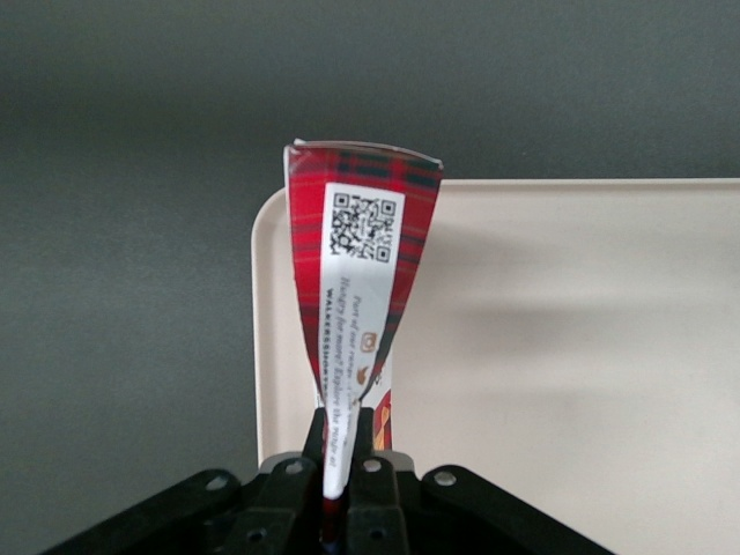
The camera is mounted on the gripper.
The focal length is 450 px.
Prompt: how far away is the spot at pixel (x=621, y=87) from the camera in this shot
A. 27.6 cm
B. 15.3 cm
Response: A

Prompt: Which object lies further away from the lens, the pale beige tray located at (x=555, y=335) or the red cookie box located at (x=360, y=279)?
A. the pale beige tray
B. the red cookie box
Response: A

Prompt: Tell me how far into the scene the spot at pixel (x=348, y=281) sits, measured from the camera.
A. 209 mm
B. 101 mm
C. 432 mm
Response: B

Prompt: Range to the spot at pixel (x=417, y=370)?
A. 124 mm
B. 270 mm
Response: B

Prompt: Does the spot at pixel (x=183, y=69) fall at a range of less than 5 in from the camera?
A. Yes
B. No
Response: B

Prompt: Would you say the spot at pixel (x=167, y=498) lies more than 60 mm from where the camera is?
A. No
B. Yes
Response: B

